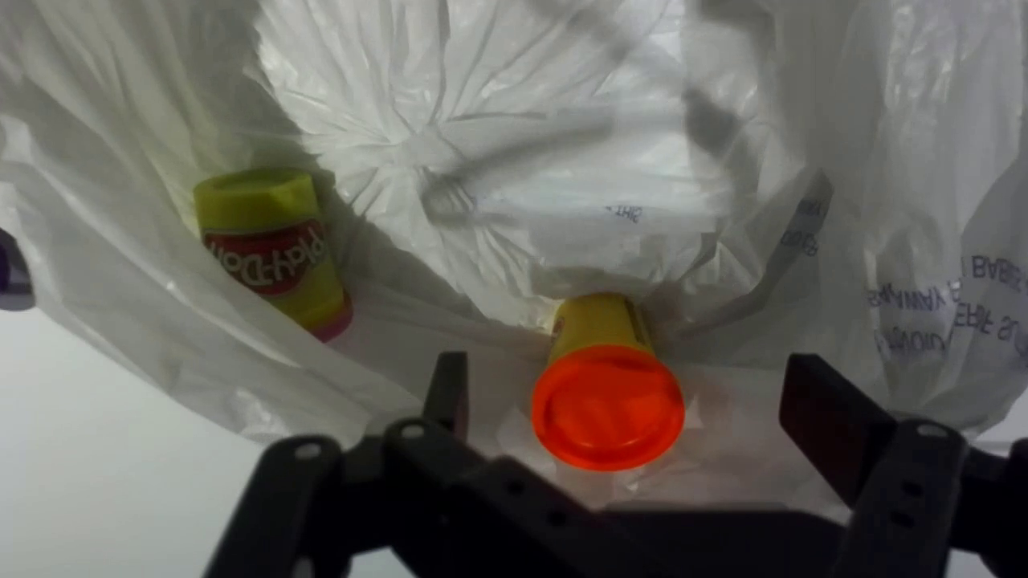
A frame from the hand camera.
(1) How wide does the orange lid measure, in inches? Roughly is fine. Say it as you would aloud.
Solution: Two inches
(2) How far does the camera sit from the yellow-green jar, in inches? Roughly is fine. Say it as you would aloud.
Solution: Seven inches
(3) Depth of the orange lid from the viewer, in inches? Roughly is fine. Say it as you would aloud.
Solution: Eight inches
